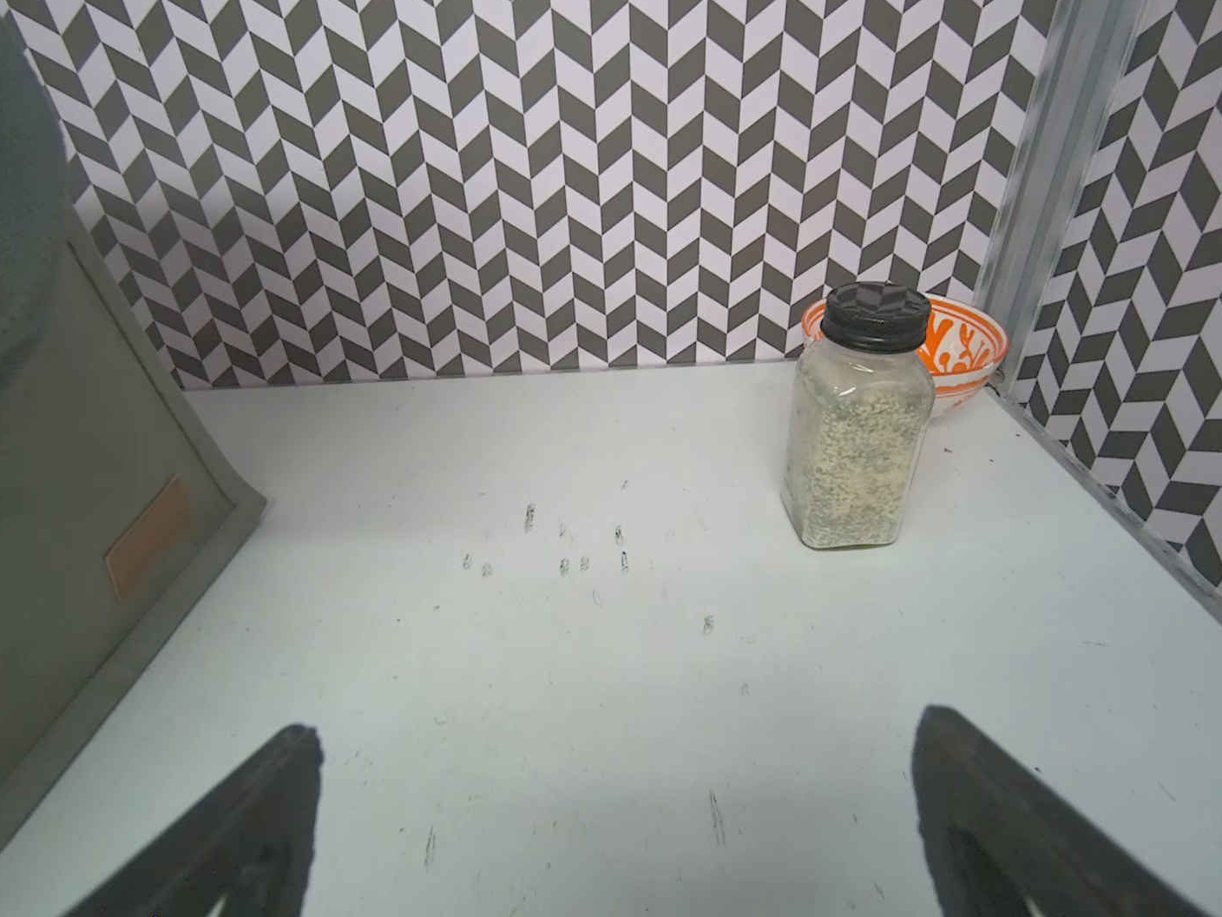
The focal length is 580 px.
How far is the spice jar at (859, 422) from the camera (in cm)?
26.6
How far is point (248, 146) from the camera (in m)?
0.428
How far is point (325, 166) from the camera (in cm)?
43.3
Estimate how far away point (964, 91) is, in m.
0.399
